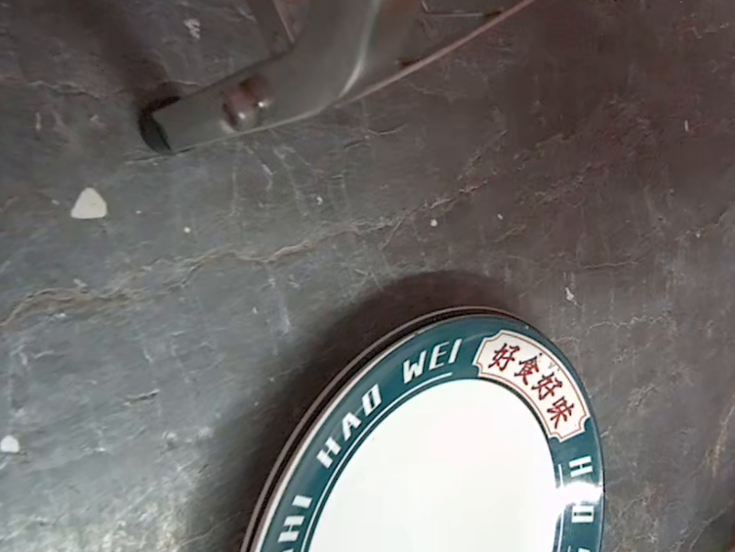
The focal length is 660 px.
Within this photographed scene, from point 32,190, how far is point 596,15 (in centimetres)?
26.3

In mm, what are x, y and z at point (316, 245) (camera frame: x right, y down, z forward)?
(-16, -11, 245)

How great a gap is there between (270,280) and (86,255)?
0.057 m

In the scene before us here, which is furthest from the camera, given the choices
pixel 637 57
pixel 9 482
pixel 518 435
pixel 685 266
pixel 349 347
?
pixel 685 266

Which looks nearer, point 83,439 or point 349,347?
point 83,439

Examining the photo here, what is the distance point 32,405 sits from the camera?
0.663 ft

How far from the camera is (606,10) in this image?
32.1 cm

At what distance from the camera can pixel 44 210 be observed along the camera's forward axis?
0.198 m

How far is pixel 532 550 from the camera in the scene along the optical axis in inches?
12.06

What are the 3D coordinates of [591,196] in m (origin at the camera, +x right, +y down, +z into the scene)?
(0.118, -0.039, 0.328)

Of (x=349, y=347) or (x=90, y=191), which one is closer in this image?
(x=90, y=191)

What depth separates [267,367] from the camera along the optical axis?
240 millimetres

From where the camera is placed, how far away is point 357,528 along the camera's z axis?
255mm

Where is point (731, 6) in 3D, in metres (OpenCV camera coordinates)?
(0.241, -0.167, 0.391)

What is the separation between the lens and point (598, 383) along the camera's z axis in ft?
1.121

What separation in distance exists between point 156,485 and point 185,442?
0.045 ft

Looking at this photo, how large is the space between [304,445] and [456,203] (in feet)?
0.375

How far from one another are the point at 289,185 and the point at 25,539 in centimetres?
12.1

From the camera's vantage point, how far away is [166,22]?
0.686 ft

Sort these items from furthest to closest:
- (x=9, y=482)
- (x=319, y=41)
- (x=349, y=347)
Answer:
(x=349, y=347) > (x=9, y=482) > (x=319, y=41)

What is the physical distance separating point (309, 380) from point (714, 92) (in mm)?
315

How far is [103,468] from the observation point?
21.4 cm

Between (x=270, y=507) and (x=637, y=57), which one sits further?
(x=637, y=57)
